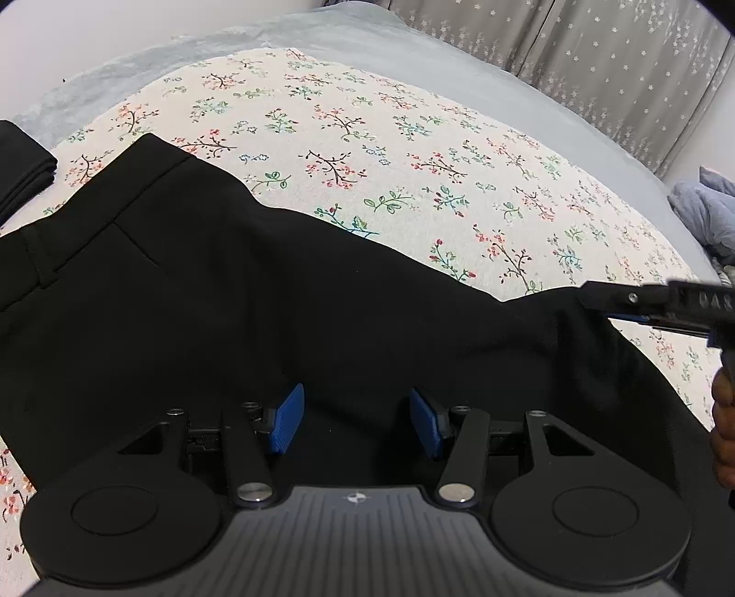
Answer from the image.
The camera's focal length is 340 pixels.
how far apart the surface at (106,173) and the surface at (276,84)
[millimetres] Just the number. 240
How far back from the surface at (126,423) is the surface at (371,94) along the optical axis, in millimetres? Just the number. 232
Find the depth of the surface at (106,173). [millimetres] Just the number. 145
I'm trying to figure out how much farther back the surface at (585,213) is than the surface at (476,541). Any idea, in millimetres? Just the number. 272
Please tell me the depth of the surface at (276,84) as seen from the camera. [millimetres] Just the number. 305
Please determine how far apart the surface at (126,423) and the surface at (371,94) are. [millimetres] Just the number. 393
